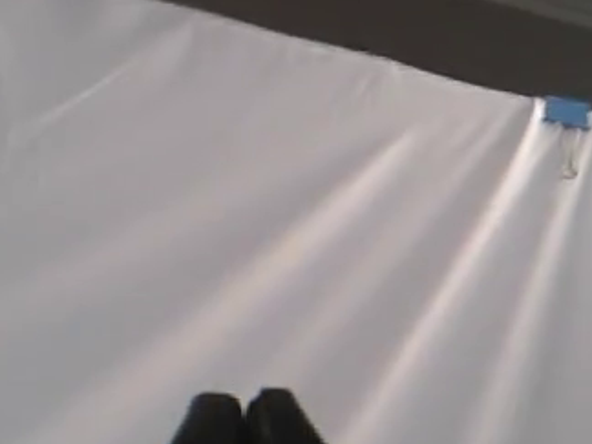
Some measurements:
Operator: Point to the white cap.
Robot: There isn't a white cap in this view.
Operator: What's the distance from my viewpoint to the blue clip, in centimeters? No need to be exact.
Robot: The camera is 92 centimeters from the blue clip.
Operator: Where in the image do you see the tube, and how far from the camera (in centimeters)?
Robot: No tube in view, so I can't say.
